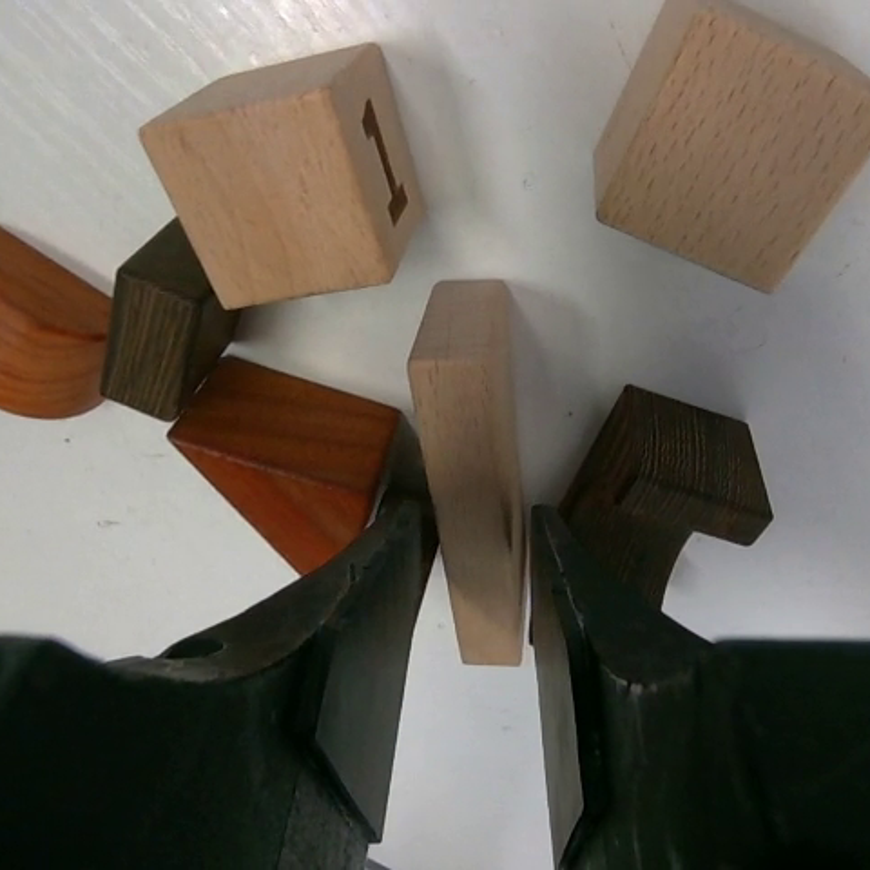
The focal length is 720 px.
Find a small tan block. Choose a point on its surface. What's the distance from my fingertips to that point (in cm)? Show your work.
Where the fingertips would meet: at (473, 520), depth ≈ 14.9 cm
Small tan block: at (285, 167), depth ≈ 10.1 cm
Ahead = object depth - fingertip depth = 10.1 - 14.9 = -4.8 cm
Right of the fingertips ≈ -2.5 cm
Down from the fingertips ≈ -5.6 cm
Total distance = sqrt(ahead^2 + right^2 + down^2) = sqrt((-4.8)^2 + (-2.5)^2 + (-5.6)^2) = 7.8 cm
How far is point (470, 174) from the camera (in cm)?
12.8
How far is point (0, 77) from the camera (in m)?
0.13
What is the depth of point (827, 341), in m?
0.14
